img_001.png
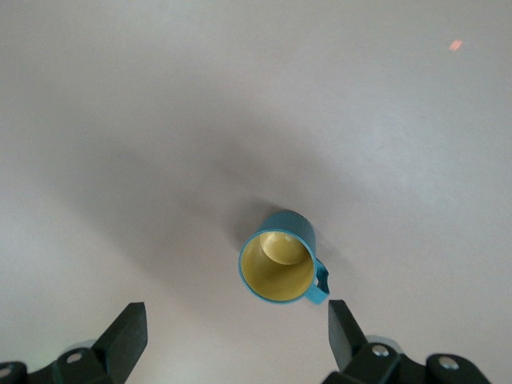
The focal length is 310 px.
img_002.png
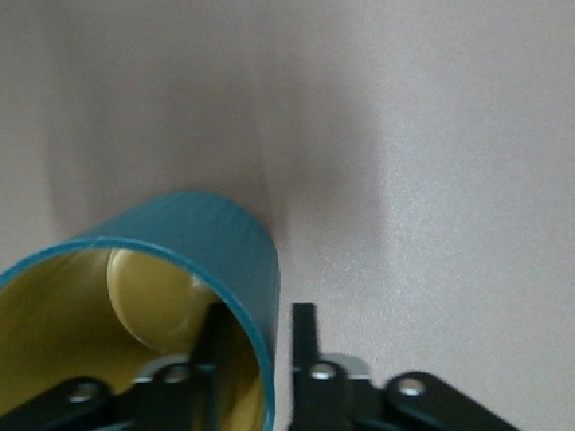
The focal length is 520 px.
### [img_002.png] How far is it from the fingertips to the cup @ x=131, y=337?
Close to 79 mm.

